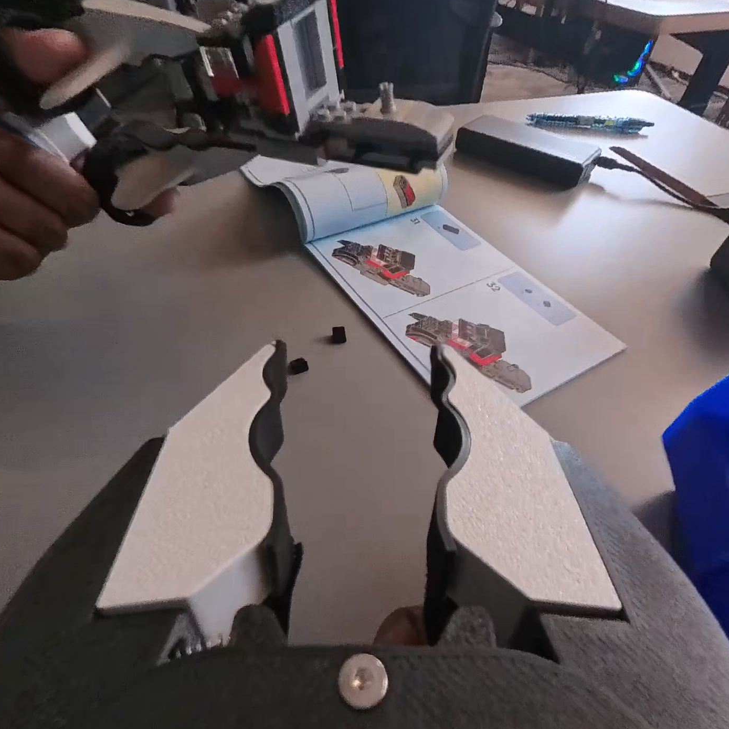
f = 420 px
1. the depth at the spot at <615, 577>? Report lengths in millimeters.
Approximately 65 mm
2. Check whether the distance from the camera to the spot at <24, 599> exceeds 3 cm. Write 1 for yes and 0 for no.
1
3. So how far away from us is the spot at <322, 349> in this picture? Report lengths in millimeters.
Approximately 254 mm
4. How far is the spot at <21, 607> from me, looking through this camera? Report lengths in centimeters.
Approximately 5.8 cm
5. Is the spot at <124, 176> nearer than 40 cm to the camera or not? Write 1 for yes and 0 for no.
1
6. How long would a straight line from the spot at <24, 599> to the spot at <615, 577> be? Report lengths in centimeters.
Approximately 9.0 cm
